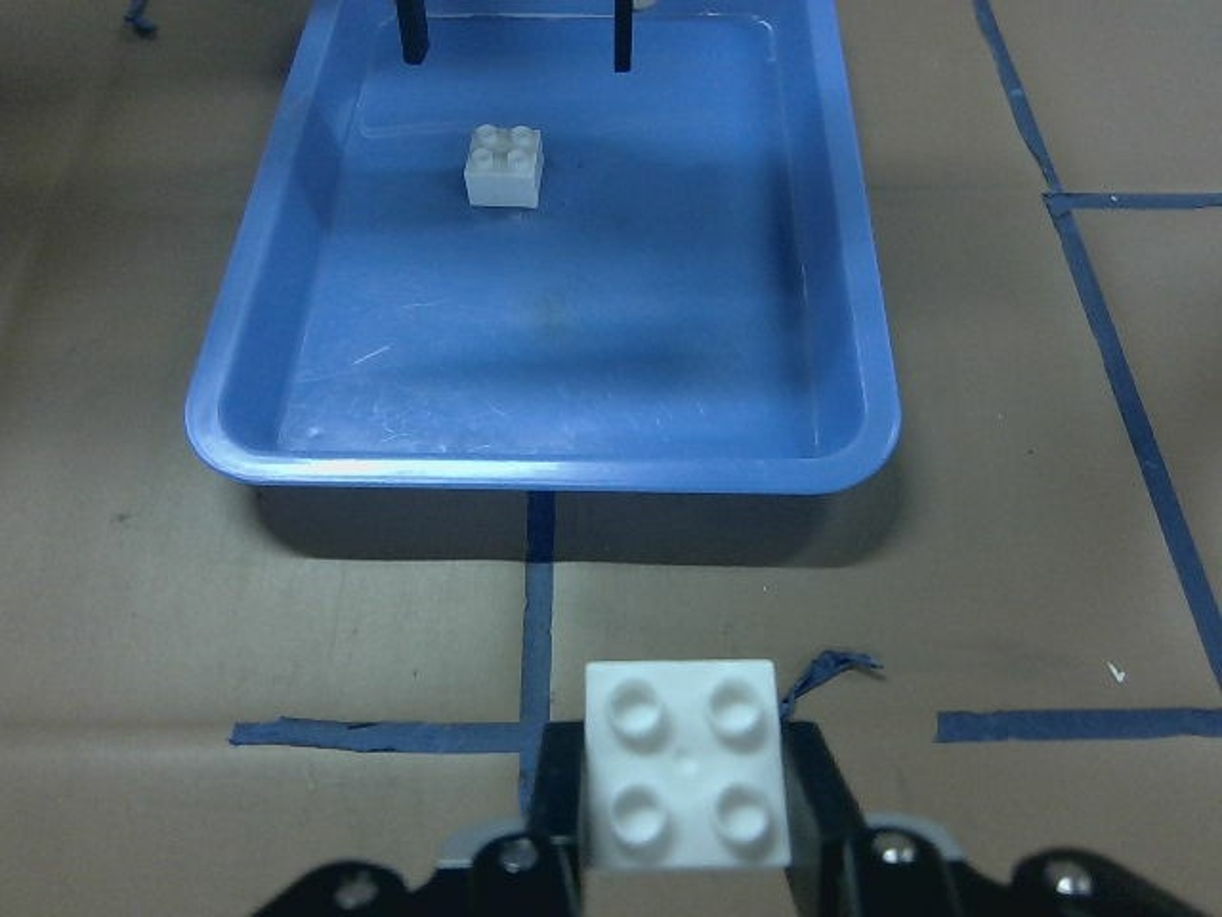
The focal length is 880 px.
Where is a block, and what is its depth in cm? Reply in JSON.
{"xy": [684, 774], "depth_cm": 14.1}
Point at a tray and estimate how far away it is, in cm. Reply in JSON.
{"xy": [663, 329], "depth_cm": 38.2}
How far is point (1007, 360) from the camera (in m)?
0.372
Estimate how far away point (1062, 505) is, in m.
0.338
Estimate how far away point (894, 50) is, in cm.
47.5
